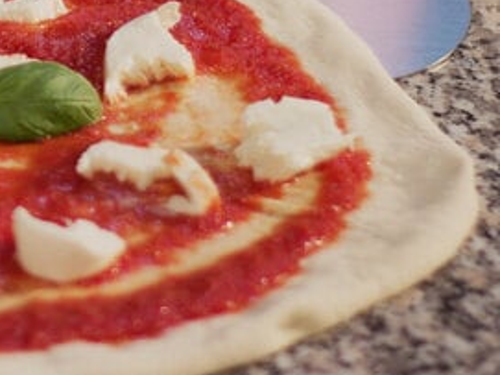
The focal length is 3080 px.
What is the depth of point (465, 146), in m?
0.977
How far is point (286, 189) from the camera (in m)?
0.932
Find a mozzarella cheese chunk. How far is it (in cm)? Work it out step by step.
Location: (152, 172)
Endpoints: (85, 150), (218, 194)
Apparent size = √((218 - 85)² + (194 - 150)²) = 140 px
Real size ≈ 4.2 cm
Depth = focal length × real size / apparent size = 3080 × 4.2 / 140 = 92.4 cm
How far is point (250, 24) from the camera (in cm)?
102.3
